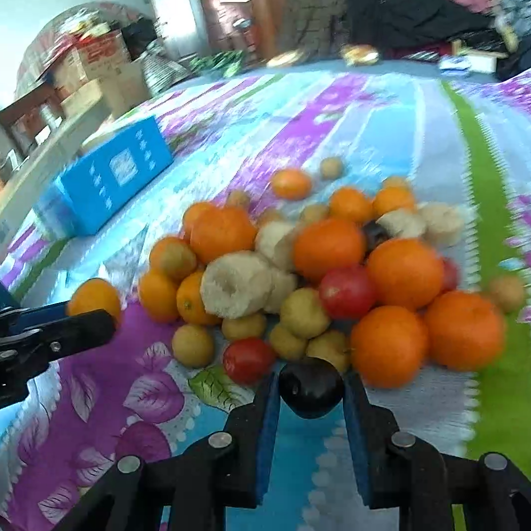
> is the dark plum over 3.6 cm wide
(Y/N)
N
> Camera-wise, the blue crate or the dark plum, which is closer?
The dark plum
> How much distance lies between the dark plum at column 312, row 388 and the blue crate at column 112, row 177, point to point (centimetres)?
34.6 cm
